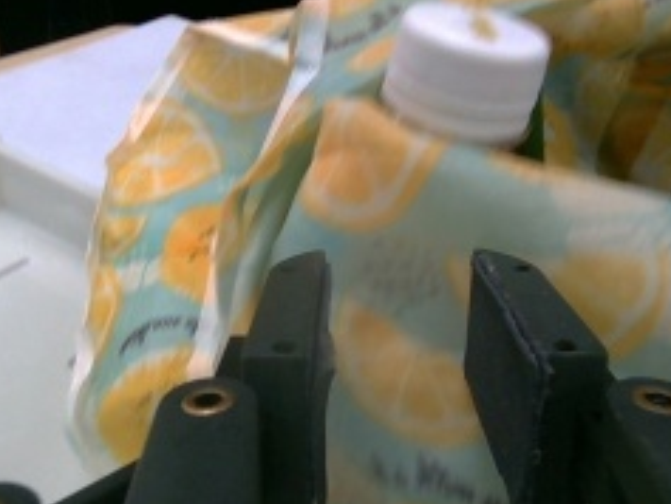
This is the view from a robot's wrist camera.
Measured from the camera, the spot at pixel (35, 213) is 0.30 metres away.
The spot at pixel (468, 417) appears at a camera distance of 0.10 metres.
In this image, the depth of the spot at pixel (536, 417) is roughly 0.07 metres.
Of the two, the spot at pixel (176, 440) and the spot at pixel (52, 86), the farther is the spot at pixel (52, 86).
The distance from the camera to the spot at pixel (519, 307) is 0.08 metres.
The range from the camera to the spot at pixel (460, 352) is 0.10 metres.
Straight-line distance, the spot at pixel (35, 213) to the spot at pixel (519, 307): 0.28 metres.
